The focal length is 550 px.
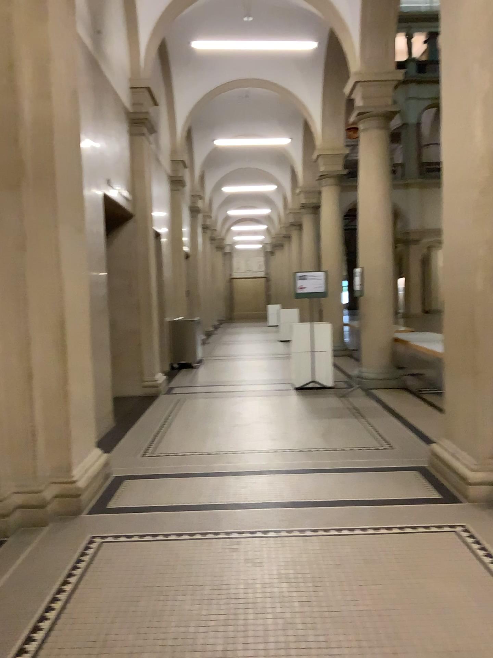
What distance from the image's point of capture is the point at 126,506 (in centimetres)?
389

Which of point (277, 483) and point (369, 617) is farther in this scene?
point (277, 483)

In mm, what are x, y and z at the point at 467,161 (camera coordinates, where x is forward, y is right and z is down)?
(3828, 1536, -1153)

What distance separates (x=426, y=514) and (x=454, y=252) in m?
1.85

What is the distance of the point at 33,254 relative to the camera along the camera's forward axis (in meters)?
3.74

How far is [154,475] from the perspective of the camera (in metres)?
4.52

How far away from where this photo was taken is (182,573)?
2.94 meters

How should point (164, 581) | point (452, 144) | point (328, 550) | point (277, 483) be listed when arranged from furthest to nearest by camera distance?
1. point (277, 483)
2. point (452, 144)
3. point (328, 550)
4. point (164, 581)

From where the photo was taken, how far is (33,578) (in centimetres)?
294

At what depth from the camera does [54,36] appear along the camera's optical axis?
148 inches

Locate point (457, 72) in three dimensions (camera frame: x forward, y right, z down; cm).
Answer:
(385, 147, -179)

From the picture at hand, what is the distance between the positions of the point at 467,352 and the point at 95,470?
297 cm

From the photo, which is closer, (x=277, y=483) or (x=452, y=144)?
(x=452, y=144)

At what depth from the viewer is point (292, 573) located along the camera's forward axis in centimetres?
290

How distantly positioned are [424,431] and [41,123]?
12.9 ft

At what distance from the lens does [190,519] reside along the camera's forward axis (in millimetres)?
3639

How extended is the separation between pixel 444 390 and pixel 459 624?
7.12ft

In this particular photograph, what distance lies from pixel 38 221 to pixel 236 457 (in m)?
2.57

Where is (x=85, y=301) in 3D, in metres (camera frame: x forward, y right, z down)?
(4.12, -1.22, -0.20)

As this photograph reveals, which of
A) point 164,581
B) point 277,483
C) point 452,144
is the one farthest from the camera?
point 277,483

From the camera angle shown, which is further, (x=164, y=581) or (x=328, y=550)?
(x=328, y=550)

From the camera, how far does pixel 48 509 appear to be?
370 centimetres

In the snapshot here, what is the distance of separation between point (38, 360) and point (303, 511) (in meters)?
2.08
